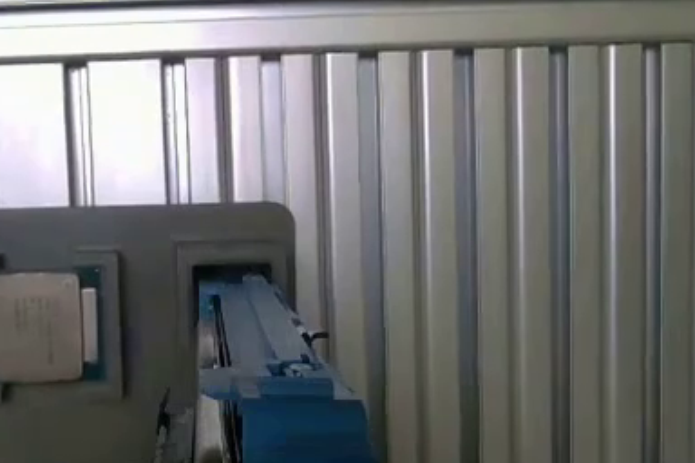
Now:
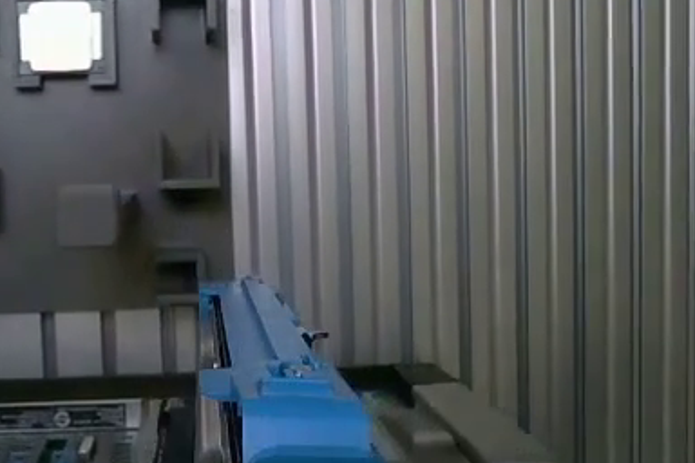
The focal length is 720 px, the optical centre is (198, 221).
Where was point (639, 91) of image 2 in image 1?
out of view
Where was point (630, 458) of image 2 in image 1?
out of view
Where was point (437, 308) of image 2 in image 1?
out of view
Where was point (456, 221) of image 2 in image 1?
out of view
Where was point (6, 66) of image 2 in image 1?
out of view
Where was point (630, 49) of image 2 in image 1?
out of view
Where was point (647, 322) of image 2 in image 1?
out of view
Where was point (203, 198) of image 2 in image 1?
out of view
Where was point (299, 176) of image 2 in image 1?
out of view
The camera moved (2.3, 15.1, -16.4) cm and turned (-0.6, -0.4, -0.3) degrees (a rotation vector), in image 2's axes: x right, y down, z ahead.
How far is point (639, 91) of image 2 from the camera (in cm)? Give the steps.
Same point in image 1: out of view, so can't triangulate
Estimated depth: about 47.7 cm
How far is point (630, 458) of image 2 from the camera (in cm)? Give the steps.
Same point in image 1: out of view, so can't triangulate
Estimated depth: about 48.3 cm
